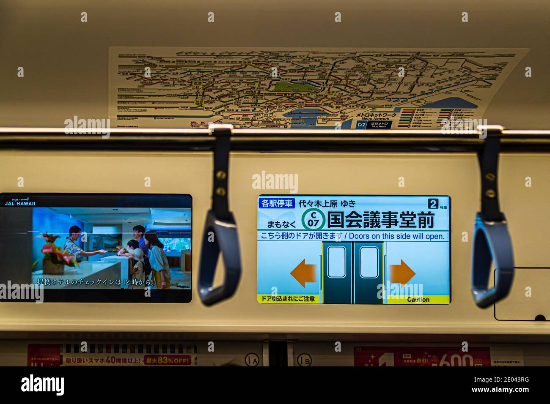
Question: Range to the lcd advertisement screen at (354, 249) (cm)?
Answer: 99.5 centimetres.

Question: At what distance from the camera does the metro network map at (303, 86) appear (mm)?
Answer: 897 millimetres.

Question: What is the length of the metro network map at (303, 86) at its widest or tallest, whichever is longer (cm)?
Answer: 74.9 centimetres.

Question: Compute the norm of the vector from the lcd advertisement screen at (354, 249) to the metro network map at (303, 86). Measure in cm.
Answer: 33.9 centimetres.

